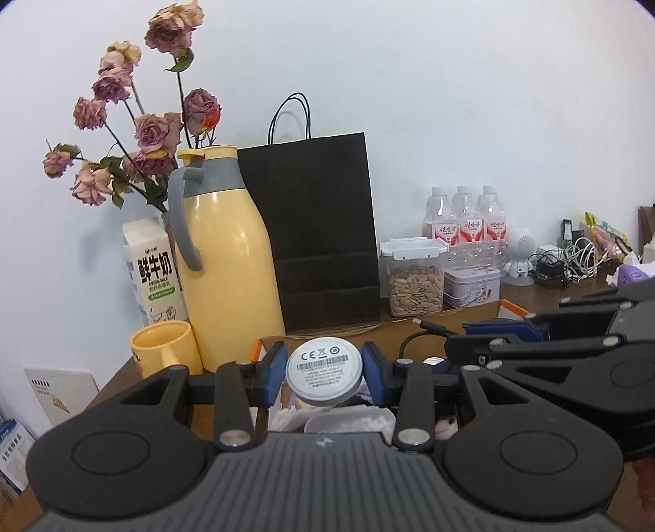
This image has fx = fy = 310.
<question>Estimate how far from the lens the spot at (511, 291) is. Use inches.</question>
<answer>22.8 inches.</answer>
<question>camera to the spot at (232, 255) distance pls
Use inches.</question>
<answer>14.7 inches.</answer>
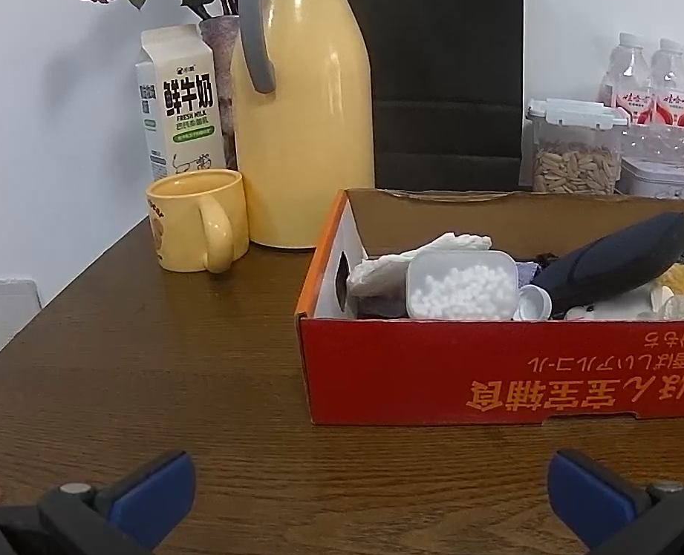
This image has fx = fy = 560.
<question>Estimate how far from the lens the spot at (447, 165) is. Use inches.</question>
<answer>24.9 inches.</answer>
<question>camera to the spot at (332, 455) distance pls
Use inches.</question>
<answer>11.2 inches.</answer>
